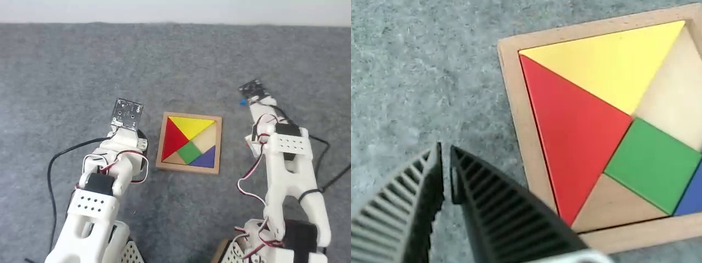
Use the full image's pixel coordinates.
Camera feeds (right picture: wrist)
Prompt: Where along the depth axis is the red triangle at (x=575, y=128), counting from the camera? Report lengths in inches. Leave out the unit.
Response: 7.2

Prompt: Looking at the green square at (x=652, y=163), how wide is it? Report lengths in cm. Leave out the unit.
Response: 3.5

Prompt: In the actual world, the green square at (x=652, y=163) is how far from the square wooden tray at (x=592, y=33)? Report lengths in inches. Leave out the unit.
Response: 2.8

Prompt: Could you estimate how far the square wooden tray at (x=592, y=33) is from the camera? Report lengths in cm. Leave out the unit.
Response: 19.7

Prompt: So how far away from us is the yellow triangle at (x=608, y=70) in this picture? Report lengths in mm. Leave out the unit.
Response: 193

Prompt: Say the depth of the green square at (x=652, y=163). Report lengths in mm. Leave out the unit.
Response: 178

